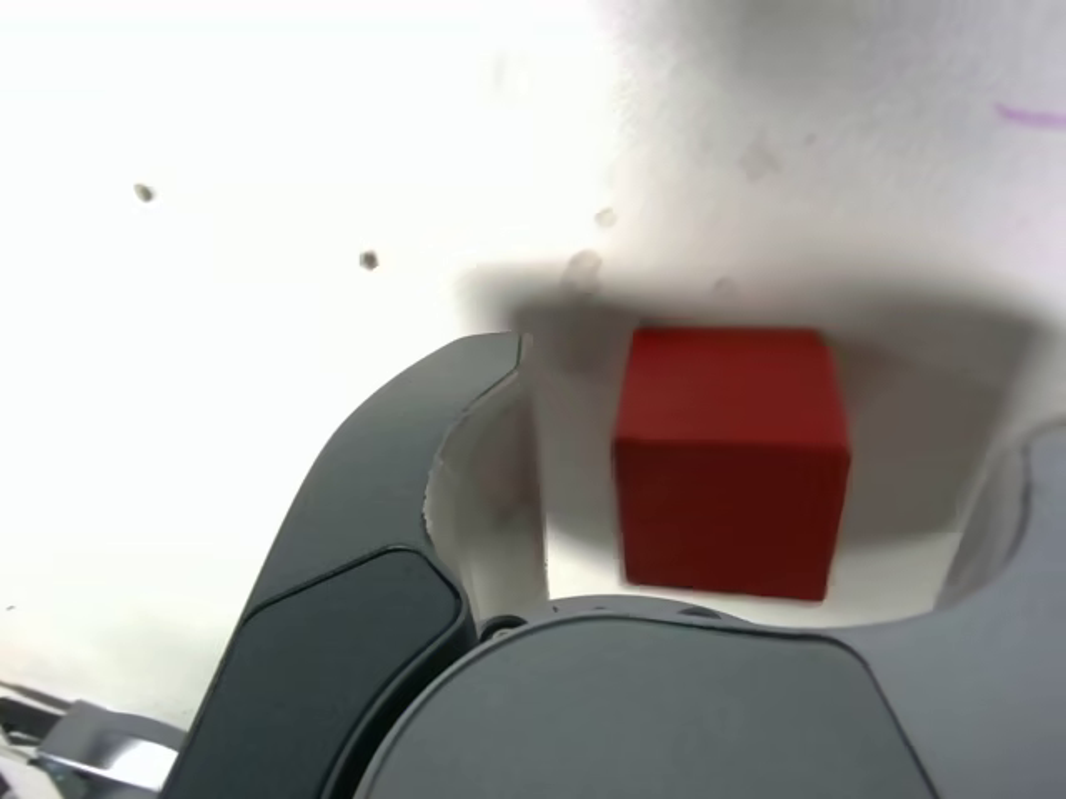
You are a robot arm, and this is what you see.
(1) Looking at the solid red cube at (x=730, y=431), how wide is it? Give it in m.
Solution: 0.038m
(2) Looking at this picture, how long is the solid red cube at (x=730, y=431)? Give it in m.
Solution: 0.053m
